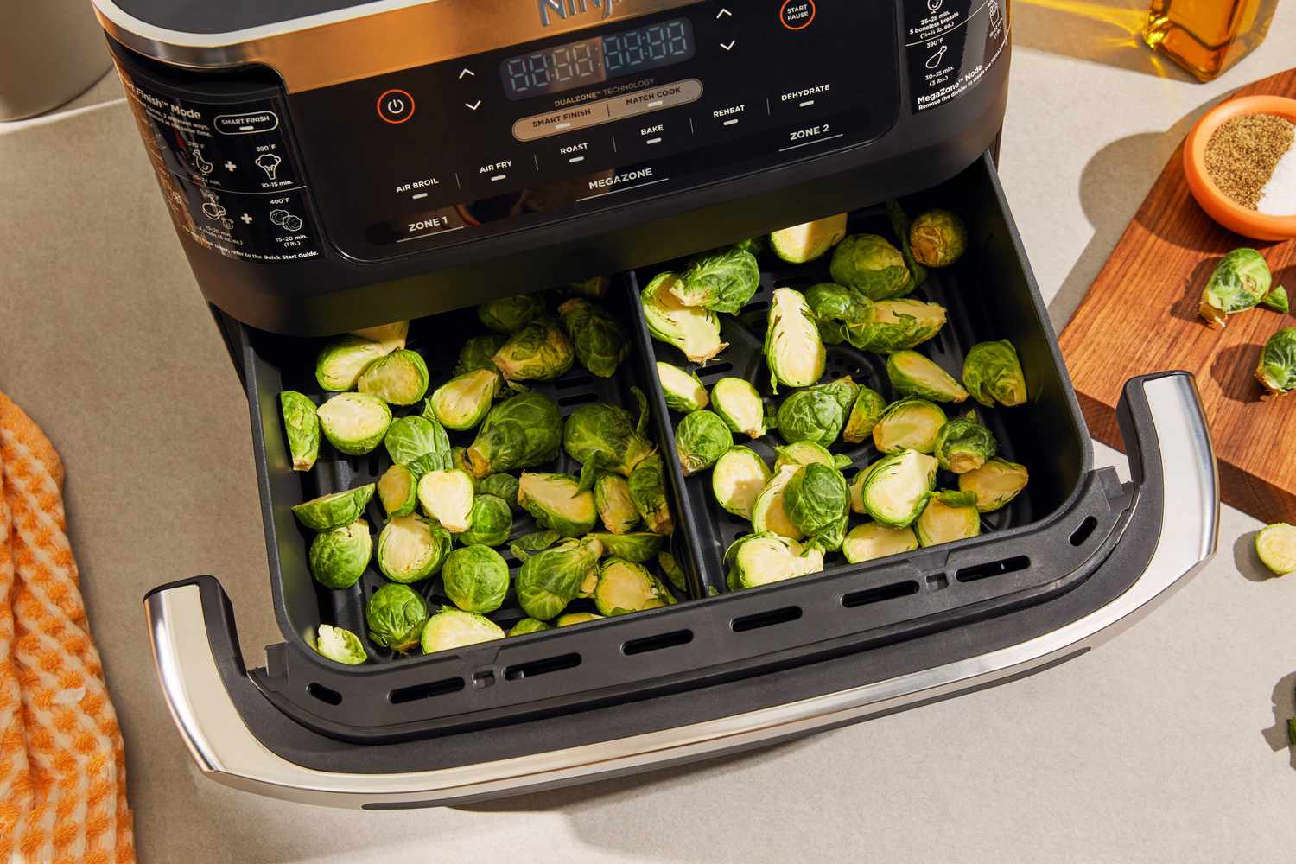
**Question:** Judge whether the display screen @ (x=598, y=60) lies more than 100 centimetres away from the camera.
**Answer:** no

**Question:** Tell me how far into the scene the brussels sprout @ (x=792, y=341) sits, measured from the camera. [cm]
**Answer:** 69.0 centimetres

**Question:** From this vantage point, how far off is the surface at (x=80, y=458)? [cm]
**Answer:** 82.5 centimetres

**Question:** What's the range from the camera to the surface at (x=999, y=387)? [cm]
**Answer:** 66.8 centimetres

**Question:** The surface at (x=317, y=371) or the surface at (x=933, y=638), farther from camera?
**Answer:** the surface at (x=317, y=371)

